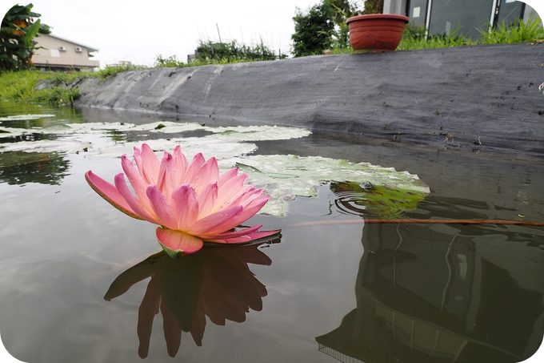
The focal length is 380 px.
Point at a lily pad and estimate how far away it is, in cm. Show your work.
Pixel: (326, 172)
Edges: (222, 164), (429, 190)
Span in pixels = √((429 − 222)² + (190 − 164)²) = 209 px
Real span ≈ 22.1 cm
Distance = focal length × real span / span in pixels = 380 × 22.1 / 209 = 40.2 cm
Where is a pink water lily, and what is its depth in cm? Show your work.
Pixel: (184, 199)
Edges: (85, 174), (278, 230)
Span in pixels = √((278 − 85)² + (230 − 174)²) = 201 px
Real span ≈ 14.3 cm
Distance = focal length × real span / span in pixels = 380 × 14.3 / 201 = 27.0 cm
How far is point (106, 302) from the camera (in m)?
0.25
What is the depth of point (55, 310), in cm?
24.3
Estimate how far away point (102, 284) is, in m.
0.26
